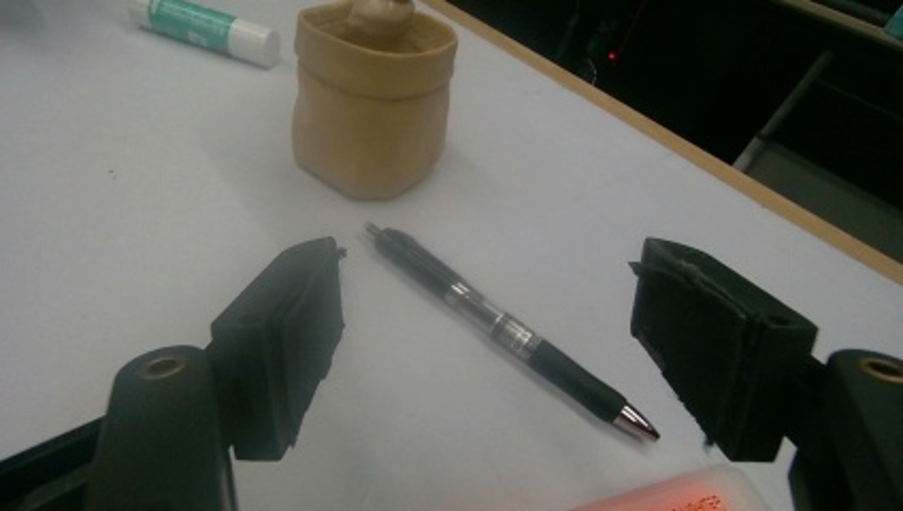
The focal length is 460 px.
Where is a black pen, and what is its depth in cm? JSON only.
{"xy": [512, 331], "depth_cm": 18.9}
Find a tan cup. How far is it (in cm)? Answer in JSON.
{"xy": [373, 99], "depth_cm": 20.0}
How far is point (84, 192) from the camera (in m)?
0.199
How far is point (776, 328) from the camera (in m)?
0.065
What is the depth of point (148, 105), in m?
0.257
